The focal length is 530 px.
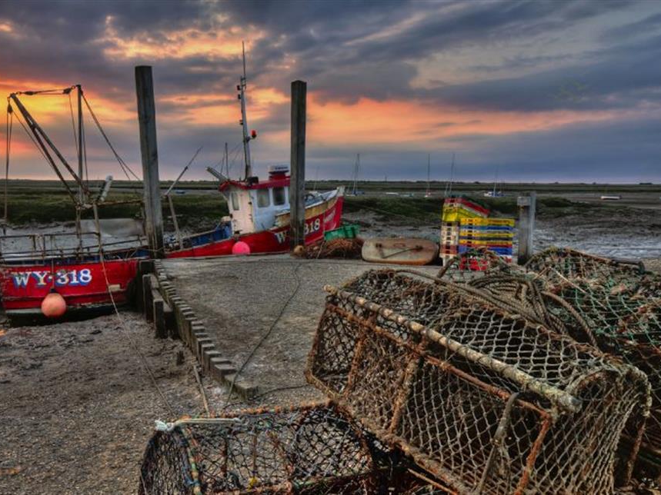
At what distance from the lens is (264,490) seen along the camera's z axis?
3.07 metres

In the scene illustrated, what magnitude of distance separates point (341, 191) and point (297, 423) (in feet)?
58.0

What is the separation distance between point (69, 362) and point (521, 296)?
786cm

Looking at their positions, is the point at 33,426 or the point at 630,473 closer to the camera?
the point at 630,473

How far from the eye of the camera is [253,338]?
761 cm

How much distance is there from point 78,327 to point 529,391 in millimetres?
11322

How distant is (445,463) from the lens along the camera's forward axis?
2700 millimetres

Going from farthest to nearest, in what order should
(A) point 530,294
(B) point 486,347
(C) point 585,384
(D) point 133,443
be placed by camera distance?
(D) point 133,443 → (A) point 530,294 → (B) point 486,347 → (C) point 585,384

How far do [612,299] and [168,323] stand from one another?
7.58 metres

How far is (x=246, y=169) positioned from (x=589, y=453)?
1789 cm

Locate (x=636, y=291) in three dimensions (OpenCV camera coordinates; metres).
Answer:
(2.39, 0.35, 4.22)

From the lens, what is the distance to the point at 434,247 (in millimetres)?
14203

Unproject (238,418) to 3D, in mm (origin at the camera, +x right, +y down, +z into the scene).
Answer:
(-557, 1041, 3230)

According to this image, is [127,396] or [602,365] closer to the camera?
[602,365]

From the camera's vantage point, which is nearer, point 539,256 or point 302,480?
point 302,480

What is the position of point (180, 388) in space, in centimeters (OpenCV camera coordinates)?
(-187, 176, 661)

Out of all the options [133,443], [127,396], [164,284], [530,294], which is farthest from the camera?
[164,284]

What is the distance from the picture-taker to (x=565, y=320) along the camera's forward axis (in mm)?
3601

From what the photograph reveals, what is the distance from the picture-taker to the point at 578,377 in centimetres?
238

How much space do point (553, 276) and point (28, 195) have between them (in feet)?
179

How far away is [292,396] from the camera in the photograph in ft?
18.3

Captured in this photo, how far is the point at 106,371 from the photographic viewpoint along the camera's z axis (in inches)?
312

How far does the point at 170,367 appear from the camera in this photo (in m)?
7.77
